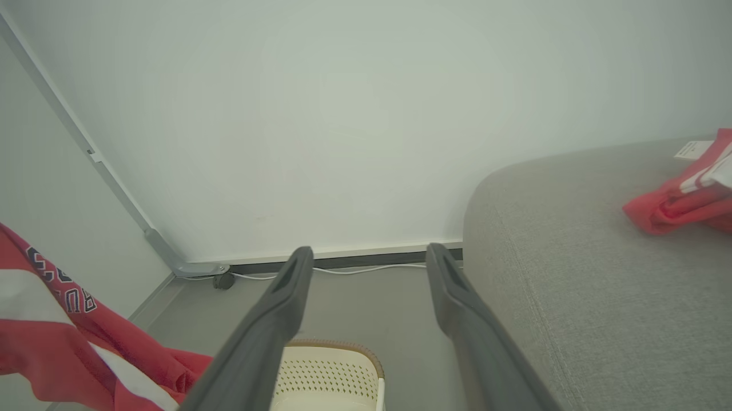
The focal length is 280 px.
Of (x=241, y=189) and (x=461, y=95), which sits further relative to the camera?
(x=241, y=189)

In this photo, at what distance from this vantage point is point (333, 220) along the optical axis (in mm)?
785

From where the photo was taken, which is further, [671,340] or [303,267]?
[671,340]

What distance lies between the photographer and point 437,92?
558 mm

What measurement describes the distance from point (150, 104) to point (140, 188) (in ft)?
0.903

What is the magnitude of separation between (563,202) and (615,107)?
0.350 metres

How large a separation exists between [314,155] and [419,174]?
25.4 cm

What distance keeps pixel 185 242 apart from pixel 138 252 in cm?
12.4

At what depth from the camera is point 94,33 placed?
0.577 meters

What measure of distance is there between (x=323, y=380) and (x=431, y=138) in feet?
1.715

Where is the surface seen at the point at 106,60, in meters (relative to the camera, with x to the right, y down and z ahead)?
(-0.571, -0.323, 0.607)

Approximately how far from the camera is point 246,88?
23.91 inches

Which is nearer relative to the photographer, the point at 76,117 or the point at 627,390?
the point at 627,390

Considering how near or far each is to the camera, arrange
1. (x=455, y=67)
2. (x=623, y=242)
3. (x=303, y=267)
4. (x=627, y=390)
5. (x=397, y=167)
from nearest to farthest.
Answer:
(x=303, y=267) → (x=627, y=390) → (x=623, y=242) → (x=455, y=67) → (x=397, y=167)

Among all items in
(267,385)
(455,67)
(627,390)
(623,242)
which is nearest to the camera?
(267,385)

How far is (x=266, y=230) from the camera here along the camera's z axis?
2.748 ft

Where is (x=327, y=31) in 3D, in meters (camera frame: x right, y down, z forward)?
(-0.067, -0.324, 0.524)

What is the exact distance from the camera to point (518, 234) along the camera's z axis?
1.107ft

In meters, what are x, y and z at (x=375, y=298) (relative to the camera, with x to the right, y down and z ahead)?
(0.030, 0.239, 0.726)

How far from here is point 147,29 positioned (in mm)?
562

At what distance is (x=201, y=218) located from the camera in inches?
33.10

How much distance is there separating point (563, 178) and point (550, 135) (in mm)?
239

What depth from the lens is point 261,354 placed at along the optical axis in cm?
6.8
